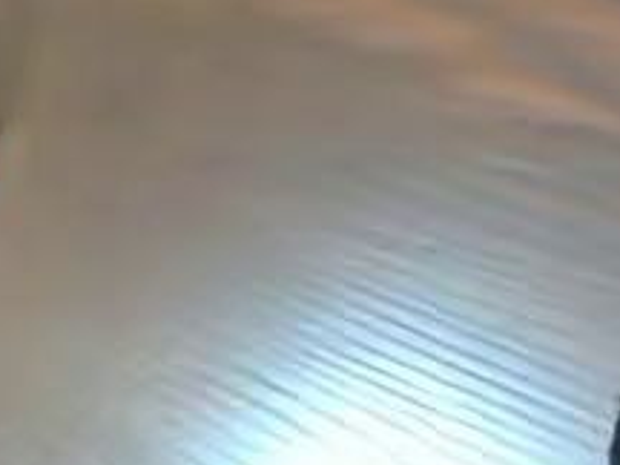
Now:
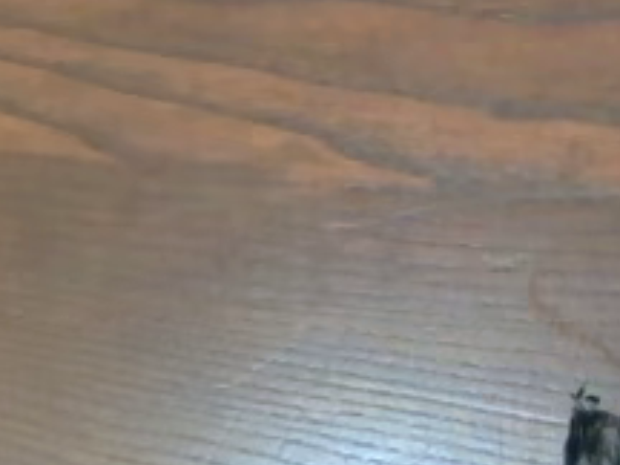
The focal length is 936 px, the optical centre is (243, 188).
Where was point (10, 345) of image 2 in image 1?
[69, 217]
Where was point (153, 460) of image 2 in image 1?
[213, 395]
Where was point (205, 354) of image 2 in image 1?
[301, 288]
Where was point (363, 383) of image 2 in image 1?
[498, 376]
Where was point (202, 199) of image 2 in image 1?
[338, 94]
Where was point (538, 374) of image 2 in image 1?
out of view
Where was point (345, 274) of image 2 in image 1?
[508, 234]
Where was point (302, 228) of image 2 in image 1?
[463, 161]
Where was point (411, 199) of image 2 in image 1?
out of view
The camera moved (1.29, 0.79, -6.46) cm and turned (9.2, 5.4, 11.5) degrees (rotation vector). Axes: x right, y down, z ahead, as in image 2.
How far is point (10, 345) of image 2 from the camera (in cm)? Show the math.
Match in image 1: (69, 217)
Lens distortion: small
Without the rotation = (69, 217) rotated by (-9.2, -5.4, -11.5) degrees = (-3, 416)
Shift in y = 416 - 345 = 71 px
Pixels from centre = 416 - 188 = 228 px
Depth = (focal length × move down - pixels from centre × move ahead) / shift = (936 × 0.79 - 228 × (-6.46)) / 71 = (739.44 - (-1472.88)) / 71 = 2212.32 / 71 = 31.2 cm
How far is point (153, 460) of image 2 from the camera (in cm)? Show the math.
Match in image 1: (213, 395)
Lens distortion: small
Without the rotation = (213, 395) rotated by (-9.2, -5.4, -11.5) degrees = (181, 572)
Shift in y = 572 - 460 = 112 px
Pixels from centre = 572 - 188 = 384 px
Depth = (focal length × move down - pixels from centre × move ahead) / shift = (936 × 0.79 - 384 × (-6.46)) / 112 = (739.44 - (-2480.64)) / 112 = 3220.08 / 112 = 28.8 cm
